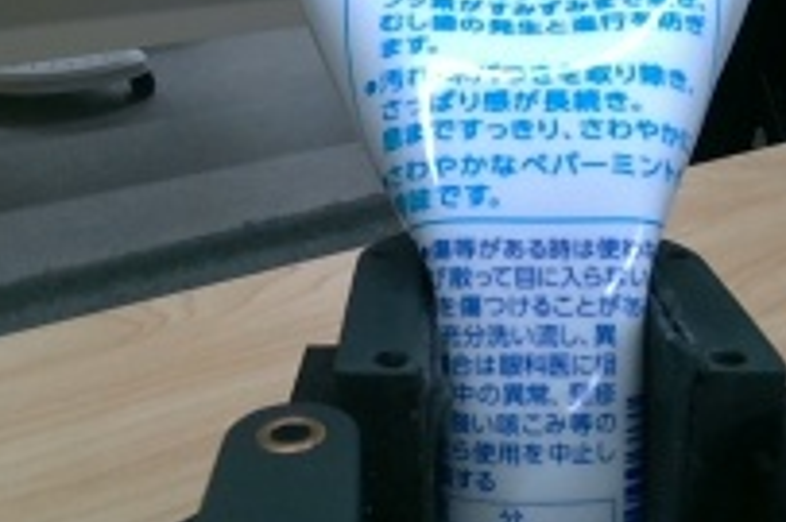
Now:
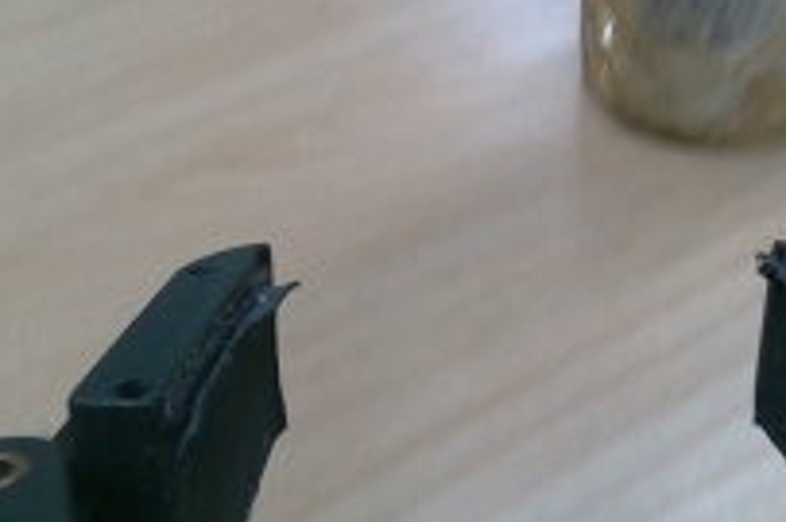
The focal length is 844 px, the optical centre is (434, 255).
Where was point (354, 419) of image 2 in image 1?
out of view
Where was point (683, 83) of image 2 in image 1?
out of view
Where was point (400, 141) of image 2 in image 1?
out of view
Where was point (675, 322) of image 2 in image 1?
out of view
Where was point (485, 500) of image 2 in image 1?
out of view
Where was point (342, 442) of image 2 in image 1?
out of view
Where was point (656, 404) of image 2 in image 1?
out of view
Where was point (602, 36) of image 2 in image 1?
out of view
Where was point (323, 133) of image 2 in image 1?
out of view
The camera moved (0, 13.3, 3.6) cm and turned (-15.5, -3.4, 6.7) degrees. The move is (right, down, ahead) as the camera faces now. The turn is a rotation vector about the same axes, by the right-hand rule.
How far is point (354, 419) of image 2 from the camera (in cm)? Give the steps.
Same point in image 1: out of view, so can't triangulate
Estimated depth ≈ 18.7 cm
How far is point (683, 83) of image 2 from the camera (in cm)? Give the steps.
Same point in image 1: out of view, so can't triangulate
Estimated depth ≈ 22.6 cm
